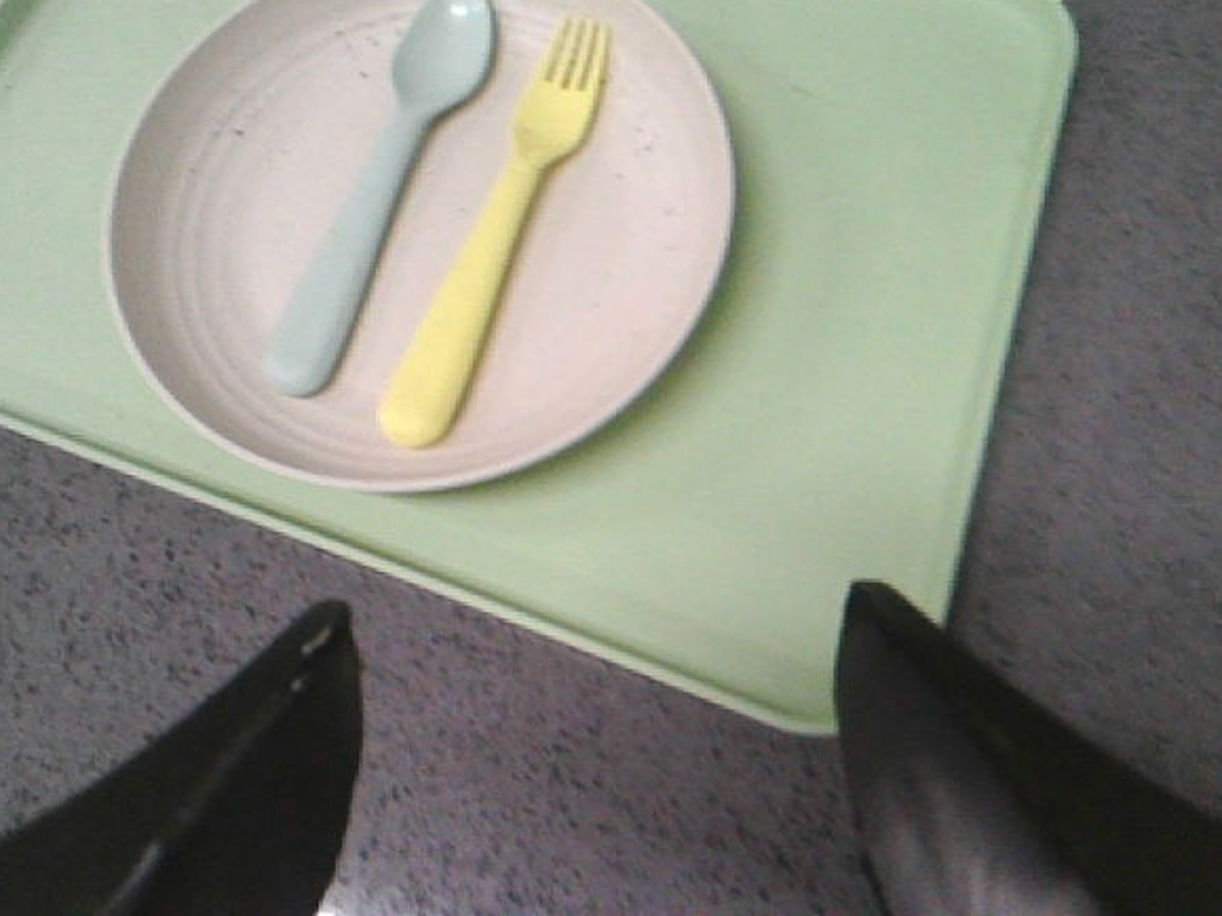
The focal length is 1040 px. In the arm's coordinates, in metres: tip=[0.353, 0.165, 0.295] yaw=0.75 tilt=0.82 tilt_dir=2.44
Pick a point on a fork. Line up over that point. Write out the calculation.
Fork: at (433, 376)
Where the gripper would land: (710, 796)
Error right in the image ≈ -0.074 m
Error up in the image ≈ 0.120 m
Image right, in the arm's axes = (cos(yaw), sin(yaw)) = (cos(0.75), sin(0.75)) = (0.732, 0.682)
Image up, in the arm's axes = (-sin(yaw), cos(yaw)) = (-0.682, 0.732)
Move = error right × image right + error up × image up = -0.074 × (0.732, 0.682) + 0.120 × (-0.682, 0.732) = (-0.136, 0.037) m
Target = tip + move = (0.353, 0.165) + (-0.136, 0.037) = (0.217, 0.202) m
Length of the move = √((-0.136)² + 0.037²) = 0.141 m
Lined up before moving (within 0.02 m)? 0.141 ≥ 0.02, so no
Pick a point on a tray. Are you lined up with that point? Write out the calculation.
Tray: at (798, 461)
Where the gripper would land: (710, 796)
Error right in the image ≈ 0.033 m
Error up in the image ≈ 0.091 m
Image right, in the arm's axes = (cos(yaw), sin(yaw)) = (cos(0.75), sin(0.75)) = (0.732, 0.682)
Image up, in the arm's axes = (-sin(yaw), cos(yaw)) = (-0.682, 0.732)
Move = error right × image right + error up × image up = 0.033 × (0.732, 0.682) + 0.091 × (-0.682, 0.732) = (-0.038, 0.089) m
Target = tip + move = (0.353, 0.165) + (-0.038, 0.089) = (0.315, 0.254) m
Length of the move = √((-0.038)² + 0.089²) = 0.097 m
Lined up (within 0.02 m)? 0.097 ≥ 0.02, so no
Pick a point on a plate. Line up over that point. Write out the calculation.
Plate: at (245, 150)
Where the gripper would land: (710, 796)
Error right in the image ≈ -0.145 m
Error up in the image ≈ 0.212 m
Image right, in the arm's axes = (cos(yaw), sin(yaw)) = (cos(0.75), sin(0.75)) = (0.732, 0.682)
Image up, in the arm's axes = (-sin(yaw), cos(yaw)) = (-0.682, 0.732)
Move = error right × image right + error up × image up = -0.145 × (0.732, 0.682) + 0.212 × (-0.682, 0.732) = (-0.251, 0.056) m
Target = tip + move = (0.353, 0.165) + (-0.251, 0.056) = (0.102, 0.221) m
Length of the move = √((-0.251)² + 0.056²) = 0.257 m
Lined up before moving (within 0.02 m)? 0.257 ≥ 0.02, so no
